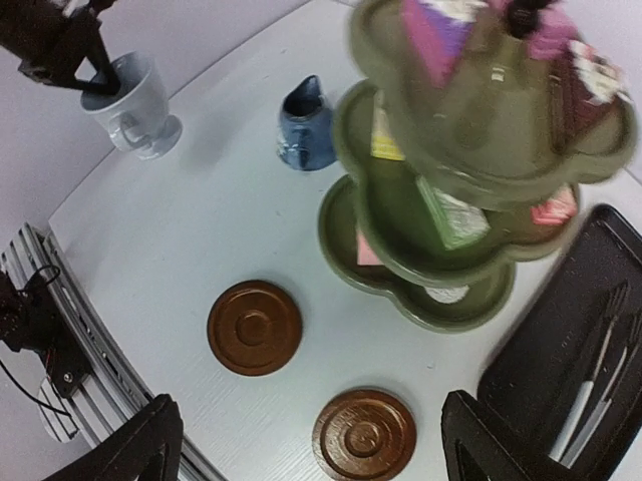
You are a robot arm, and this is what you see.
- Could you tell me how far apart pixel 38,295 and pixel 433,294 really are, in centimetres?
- 55.2cm
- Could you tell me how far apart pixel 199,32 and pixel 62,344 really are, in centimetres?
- 53.9cm
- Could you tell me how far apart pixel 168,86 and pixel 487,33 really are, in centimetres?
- 53.3cm
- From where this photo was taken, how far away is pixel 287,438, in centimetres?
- 33.2cm
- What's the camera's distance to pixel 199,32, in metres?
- 0.499m
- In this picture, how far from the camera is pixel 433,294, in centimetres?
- 35.9cm
